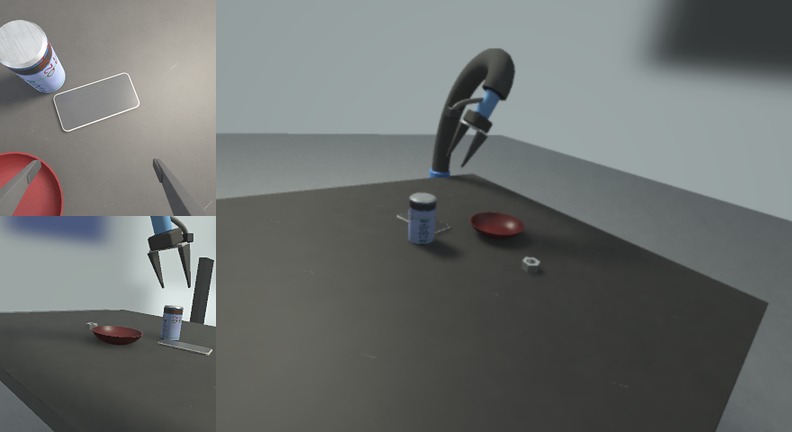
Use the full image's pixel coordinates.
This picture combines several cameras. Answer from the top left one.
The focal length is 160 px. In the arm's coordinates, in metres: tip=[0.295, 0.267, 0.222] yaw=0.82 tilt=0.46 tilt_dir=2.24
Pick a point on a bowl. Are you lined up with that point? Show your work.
Bowl: at (3, 170)
Where the gripper would land: (97, 145)
Error right in the picture ≈ -0.159 m
Error up in the picture ≈ -0.039 m
Picture right, in the arm's axes = (cos(yaw), sin(yaw)) = (cos(0.82), sin(0.82)) = (0.682, 0.731)
Picture up, in the arm's axes = (-sin(yaw), cos(yaw)) = (-0.731, 0.682)
Move = error right × picture right + error up × picture up = -0.159 × (0.682, 0.731) + (-0.039) × (-0.731, 0.682) = (-0.080, -0.143) m
New position = tip + move = (0.295, 0.267) + (-0.080, -0.143) = (0.215, 0.124) m
Distance to move = √((-0.080)² + (-0.143)²) = 0.164 m
Lined up (within 0.02 m)? 0.164 ≥ 0.02, so no
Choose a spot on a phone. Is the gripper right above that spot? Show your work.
Phone: at (95, 101)
Where the gripper would land: (97, 145)
Error right in the picture ≈ -0.003 m
Error up in the picture ≈ 0.082 m
Picture right, in the arm's axes = (cos(yaw), sin(yaw)) = (cos(0.82), sin(0.82)) = (0.682, 0.731)
Picture up, in the arm's axes = (-sin(yaw), cos(yaw)) = (-0.731, 0.682)
Move = error right × picture right + error up × picture up = -0.003 × (0.682, 0.731) + 0.082 × (-0.731, 0.682) = (-0.062, 0.054) m
New position = tip + move = (0.295, 0.267) + (-0.062, 0.054) = (0.233, 0.321) m
Distance to move = √((-0.062)² + 0.054²) = 0.082 m
Lined up (within 0.02 m)? 0.082 ≥ 0.02, so no
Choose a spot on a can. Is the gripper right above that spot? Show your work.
Can: at (29, 55)
Where the gripper would land: (97, 145)
Error right in the picture ≈ -0.082 m
Error up in the picture ≈ 0.115 m
Picture right, in the arm's axes = (cos(yaw), sin(yaw)) = (cos(0.82), sin(0.82)) = (0.682, 0.731)
Picture up, in the arm's axes = (-sin(yaw), cos(yaw)) = (-0.731, 0.682)
Move = error right × picture right + error up × picture up = -0.082 × (0.682, 0.731) + 0.115 × (-0.731, 0.682) = (-0.140, 0.018) m
New position = tip + move = (0.295, 0.267) + (-0.140, 0.018) = (0.155, 0.285) m
Distance to move = √((-0.140)² + 0.018²) = 0.141 m
Lined up (within 0.02 m)? 0.141 ≥ 0.02, so no
